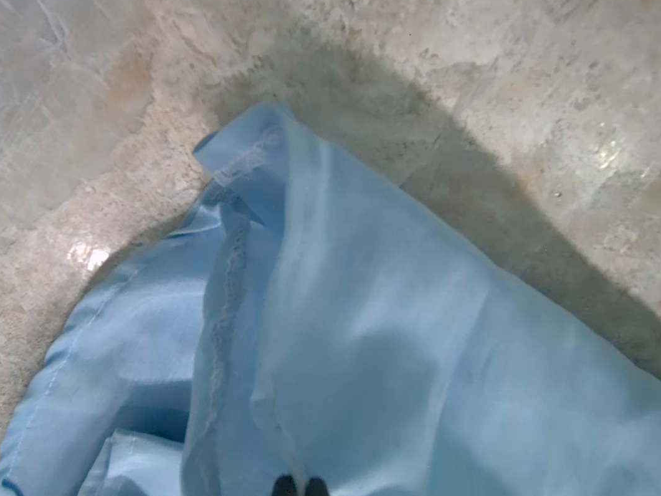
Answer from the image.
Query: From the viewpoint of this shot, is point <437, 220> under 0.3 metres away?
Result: Yes
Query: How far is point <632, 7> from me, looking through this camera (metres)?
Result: 0.148 metres
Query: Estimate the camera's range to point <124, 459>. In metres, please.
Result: 0.154 metres
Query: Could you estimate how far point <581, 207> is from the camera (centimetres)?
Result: 17.8 centimetres
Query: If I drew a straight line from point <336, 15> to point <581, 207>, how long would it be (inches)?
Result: 4.8 inches
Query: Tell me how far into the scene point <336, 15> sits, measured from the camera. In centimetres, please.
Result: 13.0 centimetres
